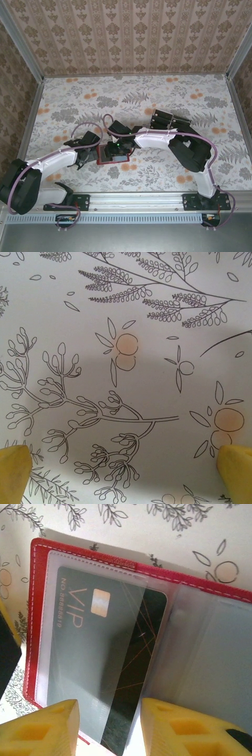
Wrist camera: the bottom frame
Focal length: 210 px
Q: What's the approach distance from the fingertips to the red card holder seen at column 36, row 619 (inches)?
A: Still 1.7 inches.
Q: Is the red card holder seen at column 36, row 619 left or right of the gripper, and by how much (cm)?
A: Maybe 4.3 centimetres to the left.
